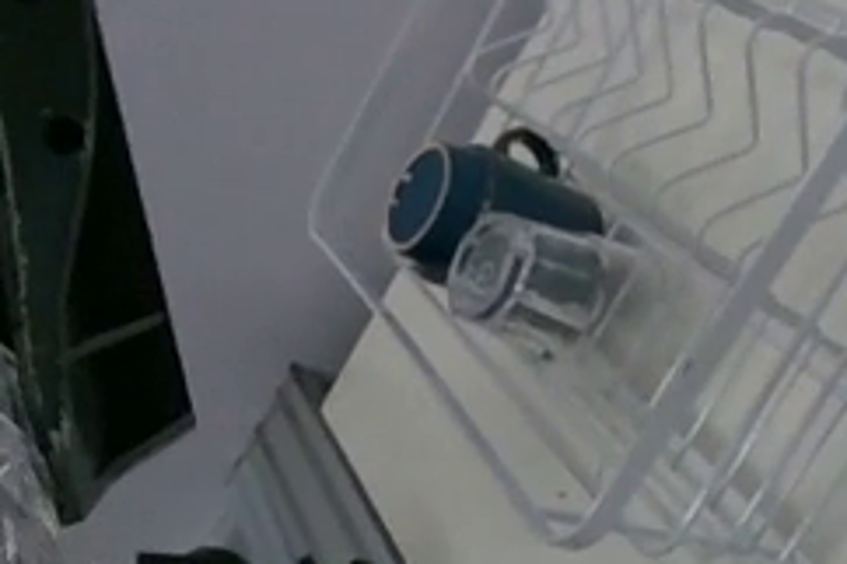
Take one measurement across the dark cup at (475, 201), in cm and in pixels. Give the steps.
Physical span ~ 8.2 cm
Endpoints: (385, 229), (559, 176)
Span in the image = sqrt((559 - 385)**2 + (229 - 176)**2) = 182 px
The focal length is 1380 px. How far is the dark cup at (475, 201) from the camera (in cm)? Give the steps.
Depth = focal length * physical span / span in the image = 1380 * 8.2 / 182 = 62.2 cm
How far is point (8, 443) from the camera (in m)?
0.202
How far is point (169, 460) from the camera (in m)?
0.893
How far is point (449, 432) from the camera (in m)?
0.720
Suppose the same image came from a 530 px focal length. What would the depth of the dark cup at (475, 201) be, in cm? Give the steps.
Depth = focal length * physical span / span in the image = 530 * 8.2 / 182 = 23.9 cm
